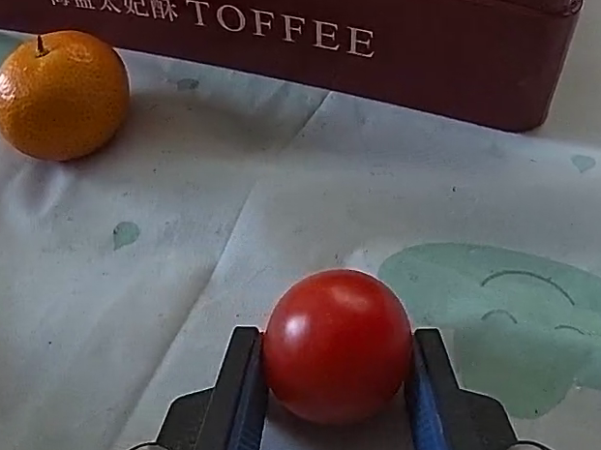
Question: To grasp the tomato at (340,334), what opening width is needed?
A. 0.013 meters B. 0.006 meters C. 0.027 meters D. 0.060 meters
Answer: C

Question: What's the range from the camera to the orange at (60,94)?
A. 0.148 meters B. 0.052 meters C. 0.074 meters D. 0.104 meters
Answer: A

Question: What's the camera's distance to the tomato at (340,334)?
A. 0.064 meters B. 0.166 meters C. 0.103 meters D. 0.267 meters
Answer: C

